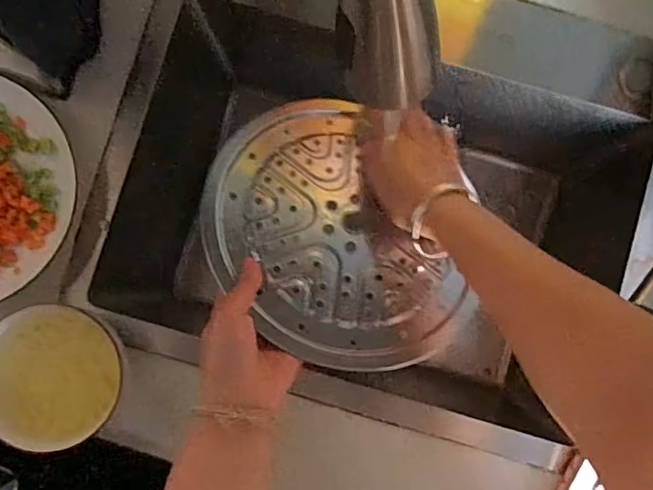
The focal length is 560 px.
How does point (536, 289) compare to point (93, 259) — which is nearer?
point (536, 289)

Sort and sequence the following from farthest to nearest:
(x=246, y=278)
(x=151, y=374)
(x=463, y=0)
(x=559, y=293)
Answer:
(x=463, y=0) > (x=151, y=374) > (x=246, y=278) > (x=559, y=293)

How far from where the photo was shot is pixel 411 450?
507 millimetres

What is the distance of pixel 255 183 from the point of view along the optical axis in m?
0.469

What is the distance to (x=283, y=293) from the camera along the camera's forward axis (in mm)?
434

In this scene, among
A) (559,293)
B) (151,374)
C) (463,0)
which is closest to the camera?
(559,293)

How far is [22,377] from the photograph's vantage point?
17.55 inches

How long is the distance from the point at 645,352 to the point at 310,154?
11.94 inches

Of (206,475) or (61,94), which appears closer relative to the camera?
(206,475)

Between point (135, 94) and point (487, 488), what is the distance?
0.482 meters

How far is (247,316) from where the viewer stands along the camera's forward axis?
1.327ft

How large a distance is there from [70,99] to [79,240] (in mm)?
125

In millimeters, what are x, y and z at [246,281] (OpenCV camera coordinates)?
(-58, 27, 413)

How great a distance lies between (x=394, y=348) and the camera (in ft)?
1.468

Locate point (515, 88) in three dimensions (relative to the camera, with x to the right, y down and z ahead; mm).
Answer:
(181, -149, 529)

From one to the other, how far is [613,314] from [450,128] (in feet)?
0.878

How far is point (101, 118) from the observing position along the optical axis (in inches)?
20.17

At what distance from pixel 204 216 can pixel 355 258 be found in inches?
4.95

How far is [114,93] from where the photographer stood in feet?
1.713

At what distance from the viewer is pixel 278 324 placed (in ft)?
1.392

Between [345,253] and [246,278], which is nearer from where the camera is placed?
[246,278]

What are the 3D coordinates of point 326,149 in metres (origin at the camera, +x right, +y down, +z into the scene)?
(0.000, -0.085, 0.500)

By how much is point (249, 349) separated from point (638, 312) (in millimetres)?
249
